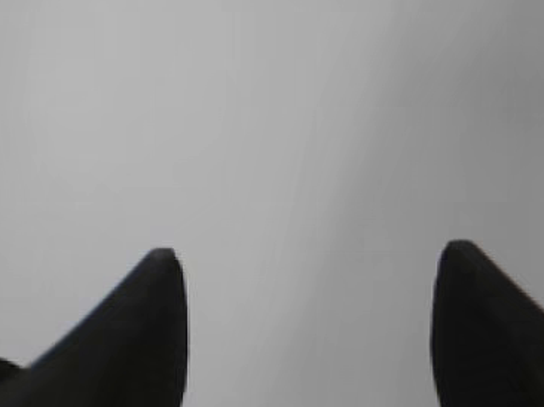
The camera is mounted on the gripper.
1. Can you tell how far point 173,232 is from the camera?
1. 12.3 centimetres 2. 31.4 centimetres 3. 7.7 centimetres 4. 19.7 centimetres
2. 31.4 centimetres
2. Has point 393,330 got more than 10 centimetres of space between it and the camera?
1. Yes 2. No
1. Yes
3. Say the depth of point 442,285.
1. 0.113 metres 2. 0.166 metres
1. 0.113 metres
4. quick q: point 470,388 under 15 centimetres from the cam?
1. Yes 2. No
1. Yes
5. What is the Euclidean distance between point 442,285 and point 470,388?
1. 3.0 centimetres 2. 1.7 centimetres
2. 1.7 centimetres
